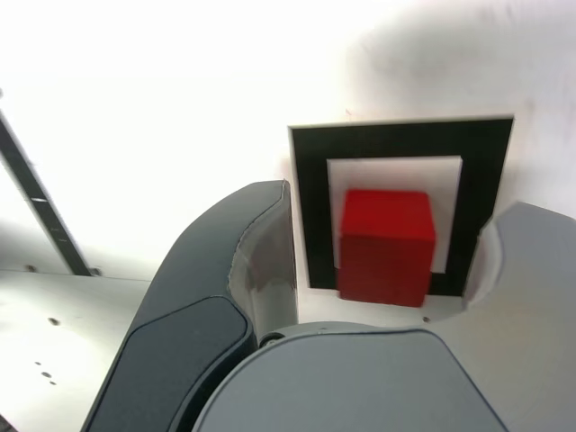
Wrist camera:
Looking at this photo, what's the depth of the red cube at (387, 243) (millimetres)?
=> Maybe 150 millimetres.
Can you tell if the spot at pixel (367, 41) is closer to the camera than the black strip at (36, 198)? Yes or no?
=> yes
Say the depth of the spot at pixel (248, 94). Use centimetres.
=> Its depth is about 16.6 centimetres.
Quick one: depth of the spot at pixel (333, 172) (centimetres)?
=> The camera is 17.9 centimetres from the spot at pixel (333, 172).
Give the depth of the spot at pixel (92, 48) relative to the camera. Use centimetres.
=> Depth: 17.0 centimetres.
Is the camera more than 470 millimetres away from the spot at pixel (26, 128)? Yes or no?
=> no
